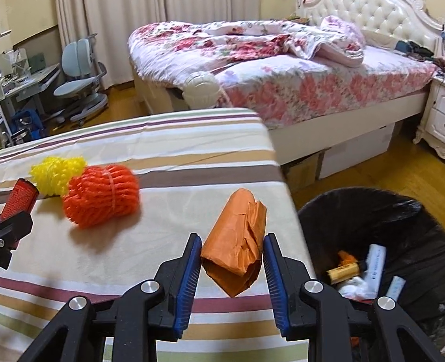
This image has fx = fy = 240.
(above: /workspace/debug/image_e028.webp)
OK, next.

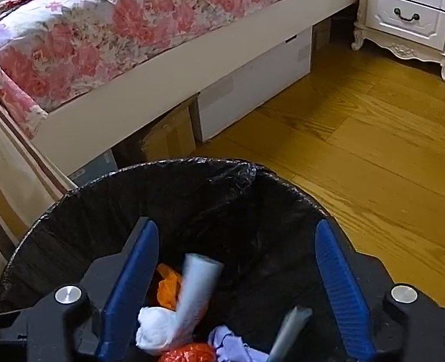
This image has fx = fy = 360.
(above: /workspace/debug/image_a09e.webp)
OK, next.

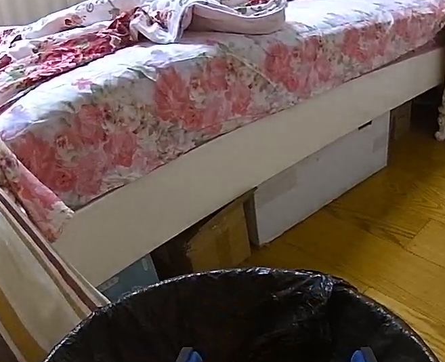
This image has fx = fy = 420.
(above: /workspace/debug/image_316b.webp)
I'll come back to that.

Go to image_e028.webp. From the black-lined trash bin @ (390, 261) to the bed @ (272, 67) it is 59.9 cm.
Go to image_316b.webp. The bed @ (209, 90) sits 79.8 cm from the camera.
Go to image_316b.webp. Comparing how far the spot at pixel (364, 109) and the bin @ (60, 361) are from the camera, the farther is the spot at pixel (364, 109).
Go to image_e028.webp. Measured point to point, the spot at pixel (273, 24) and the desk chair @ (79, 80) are 193.3 cm apart.
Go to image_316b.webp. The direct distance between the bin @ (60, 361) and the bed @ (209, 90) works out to 62.9 cm.
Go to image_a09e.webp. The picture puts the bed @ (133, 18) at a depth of 69.2 cm.
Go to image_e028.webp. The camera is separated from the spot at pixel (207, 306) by 15.5 cm.
